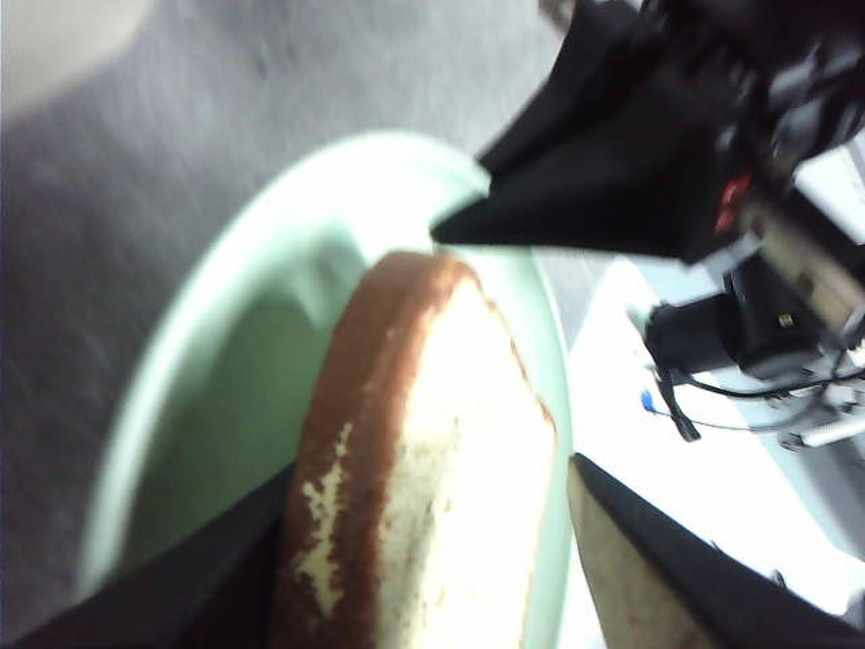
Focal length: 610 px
Splitting the image down the middle and listing items per half, on which half's list, left or right, does the plate at <208, 422> not appear?
Answer: right
Does the right side of the frame lie nearer to the plate at <208, 422> than the left side does?
Answer: no
